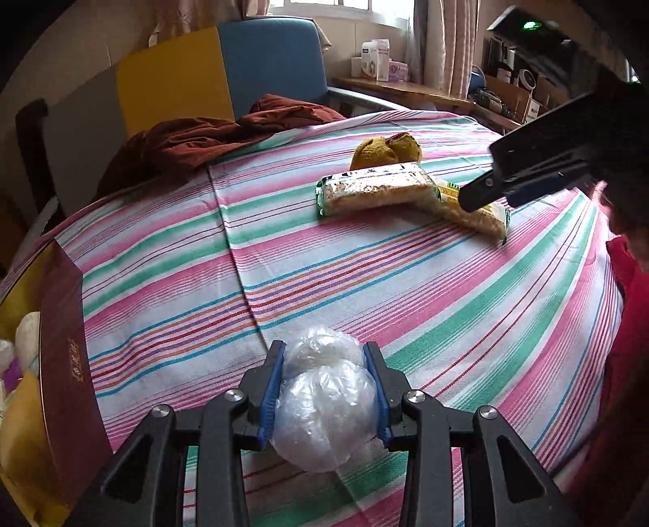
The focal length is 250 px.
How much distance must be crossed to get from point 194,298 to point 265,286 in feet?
0.16

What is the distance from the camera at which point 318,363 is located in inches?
3.96

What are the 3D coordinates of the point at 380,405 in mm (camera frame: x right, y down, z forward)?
(21, 44, 81)

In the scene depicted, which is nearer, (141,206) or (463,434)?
(463,434)

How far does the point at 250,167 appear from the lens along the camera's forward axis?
271 millimetres

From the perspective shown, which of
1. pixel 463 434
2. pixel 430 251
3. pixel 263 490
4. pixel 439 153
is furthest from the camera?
pixel 439 153

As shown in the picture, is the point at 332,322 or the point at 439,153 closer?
the point at 332,322

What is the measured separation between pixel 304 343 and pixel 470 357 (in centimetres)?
9.7

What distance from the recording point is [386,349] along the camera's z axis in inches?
5.10

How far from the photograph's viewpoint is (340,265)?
16.9cm

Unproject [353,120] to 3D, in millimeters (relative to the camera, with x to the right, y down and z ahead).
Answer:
(51, -282, 360)

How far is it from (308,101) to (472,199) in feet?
2.90

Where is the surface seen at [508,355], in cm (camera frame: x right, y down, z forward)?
(11.7, 4.5, 12.1)

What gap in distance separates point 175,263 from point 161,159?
6.87 inches

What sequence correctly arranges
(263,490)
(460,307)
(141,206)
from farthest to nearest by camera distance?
(141,206)
(460,307)
(263,490)

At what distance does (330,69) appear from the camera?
2.981 feet

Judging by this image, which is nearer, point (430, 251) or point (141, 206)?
point (430, 251)

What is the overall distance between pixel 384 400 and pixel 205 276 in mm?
142

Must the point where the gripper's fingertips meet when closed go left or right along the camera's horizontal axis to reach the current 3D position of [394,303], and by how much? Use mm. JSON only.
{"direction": "right", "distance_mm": 44}

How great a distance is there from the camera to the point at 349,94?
68.3 centimetres

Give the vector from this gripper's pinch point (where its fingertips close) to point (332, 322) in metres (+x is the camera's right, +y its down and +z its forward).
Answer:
(0.005, -0.013, 0.011)

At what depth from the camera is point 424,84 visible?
3.400ft

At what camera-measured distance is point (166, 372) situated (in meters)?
0.12

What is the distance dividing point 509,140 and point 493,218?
4.90 inches

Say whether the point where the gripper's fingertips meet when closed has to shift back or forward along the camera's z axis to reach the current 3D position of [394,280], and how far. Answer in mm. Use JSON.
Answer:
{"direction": "forward", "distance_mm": 30}

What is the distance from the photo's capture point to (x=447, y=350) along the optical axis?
0.13 m

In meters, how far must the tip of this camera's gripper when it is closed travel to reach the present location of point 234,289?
0.07
